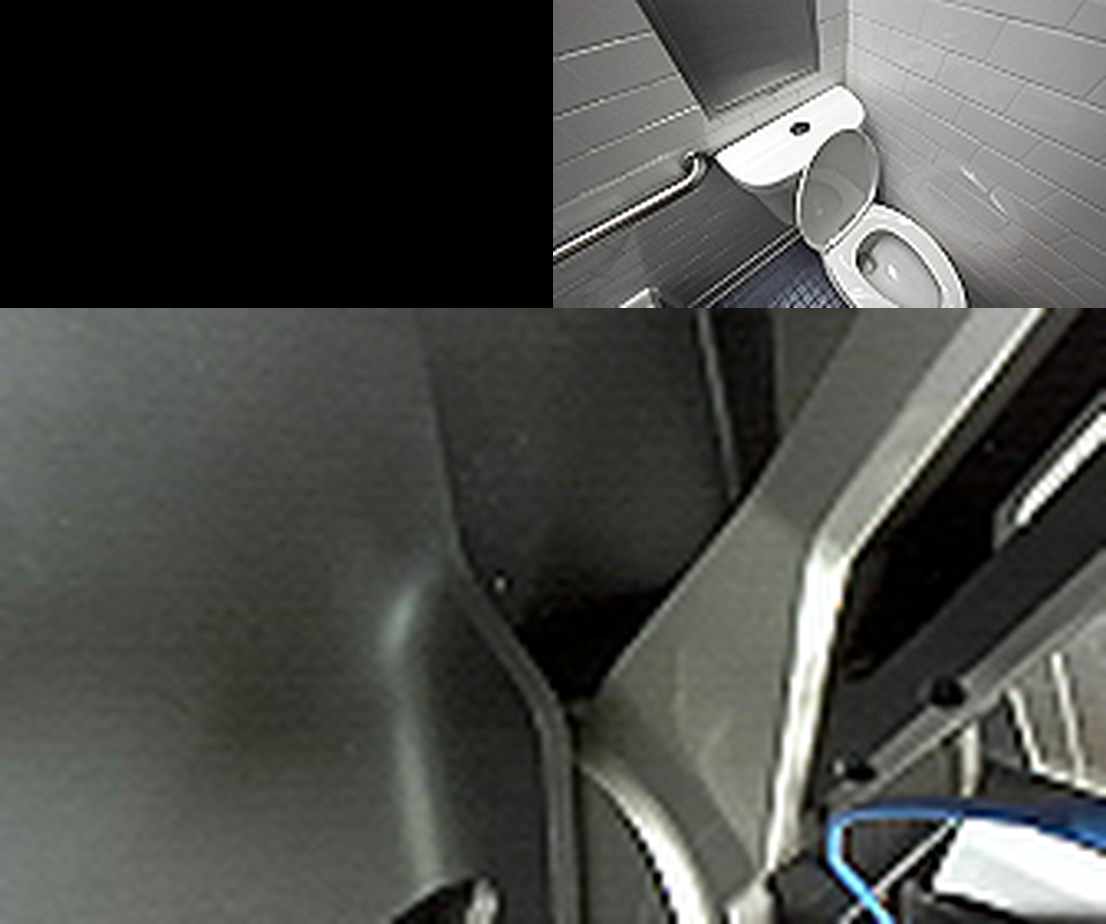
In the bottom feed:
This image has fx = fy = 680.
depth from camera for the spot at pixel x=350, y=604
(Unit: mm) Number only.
218
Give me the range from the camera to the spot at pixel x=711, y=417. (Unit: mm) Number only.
360
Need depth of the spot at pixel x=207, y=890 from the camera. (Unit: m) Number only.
0.195
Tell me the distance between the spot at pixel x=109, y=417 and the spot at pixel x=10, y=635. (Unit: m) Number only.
0.060
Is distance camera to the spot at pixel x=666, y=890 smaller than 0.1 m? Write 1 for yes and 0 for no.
0
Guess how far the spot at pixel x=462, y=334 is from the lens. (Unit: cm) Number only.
27.4
